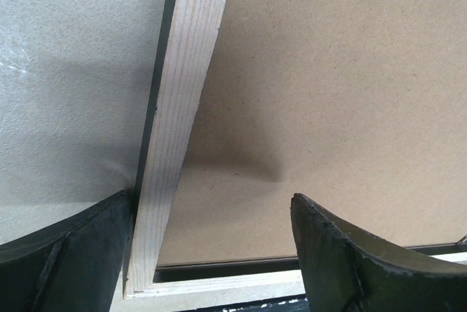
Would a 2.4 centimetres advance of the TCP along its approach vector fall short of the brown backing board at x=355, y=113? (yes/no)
yes

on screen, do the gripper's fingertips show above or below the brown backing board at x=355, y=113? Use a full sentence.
The gripper's fingertips appear below the brown backing board at x=355, y=113 in the image.

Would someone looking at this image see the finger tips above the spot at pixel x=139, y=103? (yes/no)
No.

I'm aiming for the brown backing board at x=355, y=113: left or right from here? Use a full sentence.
To bring the tool in line with the brown backing board at x=355, y=113, nudge it right.

